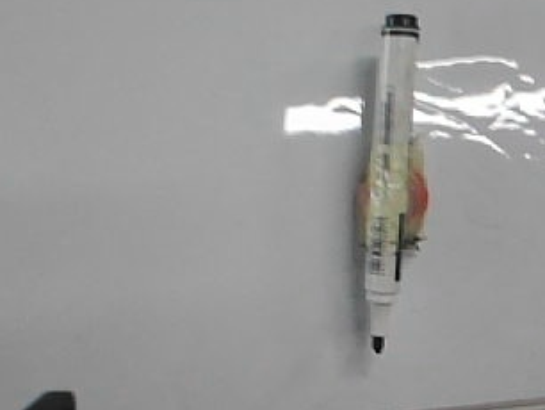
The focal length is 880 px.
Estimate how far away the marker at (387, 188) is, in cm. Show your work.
Real span ≈ 13.4 cm
Endpoints: (379, 352), (397, 15)
Span in the image = √((397 − 379)² + (352 − 15)²) = 337 px
Distance from the camera = focal length × real span ÷ span in the image = 880 × 13.4 ÷ 337 = 35.0 cm
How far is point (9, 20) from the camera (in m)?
0.350
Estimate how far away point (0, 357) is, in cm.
35.4
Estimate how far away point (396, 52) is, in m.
0.342
